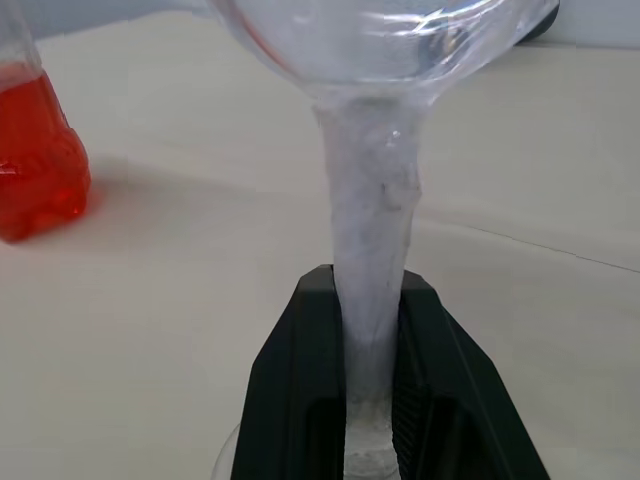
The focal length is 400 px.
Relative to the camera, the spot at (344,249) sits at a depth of 2.7 inches.
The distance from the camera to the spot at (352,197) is 2.7 inches.
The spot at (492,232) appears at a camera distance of 7.3 inches.
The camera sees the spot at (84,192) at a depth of 8.8 inches.
